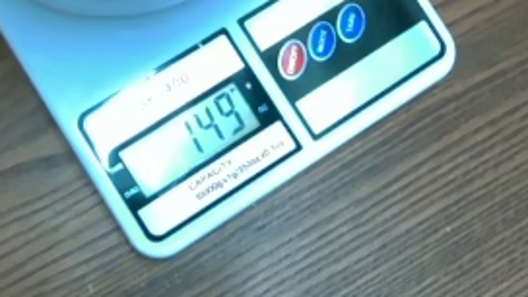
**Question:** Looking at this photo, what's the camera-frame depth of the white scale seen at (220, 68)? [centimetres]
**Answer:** Somewhere near 24.4 centimetres.

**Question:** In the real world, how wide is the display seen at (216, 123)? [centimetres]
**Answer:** Somewhere near 2.1 centimetres.

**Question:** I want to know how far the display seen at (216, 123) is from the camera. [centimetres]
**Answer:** The depth is 24.2 centimetres.

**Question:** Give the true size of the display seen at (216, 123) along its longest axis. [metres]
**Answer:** I make the display seen at (216, 123) about 0.051 metres.

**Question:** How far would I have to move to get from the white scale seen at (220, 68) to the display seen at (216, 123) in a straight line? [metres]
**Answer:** They're about 0.021 metres apart.

